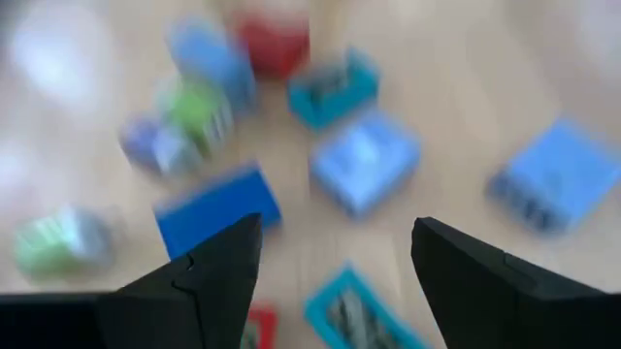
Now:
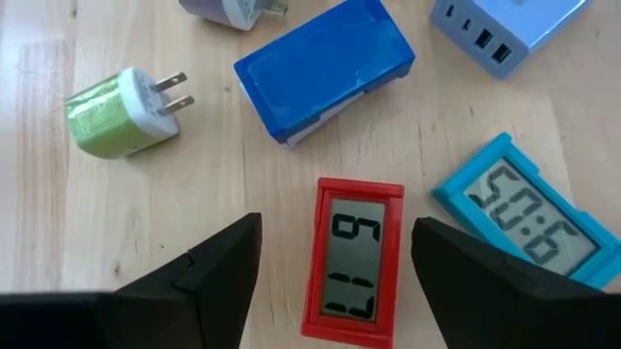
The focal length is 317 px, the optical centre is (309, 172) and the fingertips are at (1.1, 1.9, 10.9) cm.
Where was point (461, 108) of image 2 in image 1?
[329, 242]
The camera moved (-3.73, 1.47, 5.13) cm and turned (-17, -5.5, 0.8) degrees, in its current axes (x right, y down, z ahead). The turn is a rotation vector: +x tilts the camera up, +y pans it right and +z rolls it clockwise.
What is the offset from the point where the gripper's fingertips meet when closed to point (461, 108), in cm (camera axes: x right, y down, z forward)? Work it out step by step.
Match in image 1: (329, 242)
Lens distortion: small
With the camera's turn undone = (329, 242) rotated by (17, 5.5, -0.8) degrees = (360, 146)
Shift in x = 360 - 461 = -101 px
Pixels from centre = 360 - 309 = 51 px
Depth = (focal length * move right - pixels from centre * move ahead) / shift = (317 * (-3.73) - 51 * 5.13) / (-101) = (-1182.41 - 261.63) / (-101) = -1444.04 / (-101) = 14.3 cm
Right of the camera = (x - centre x) * depth / focal length = (461 - 309) * 14.3 / 317 = 6.9 cm
Down from the camera = (y - centre y) * depth / focal length = (108 - 172) * 14.3 / 317 = -2.9 cm
Offset = (right, down, depth) - fingertips = (6.9, -2.9, 14.3) - (1.1, 1.9, 10.9) = (5.8, -4.8, 3.4) cm
Between the fingers? no
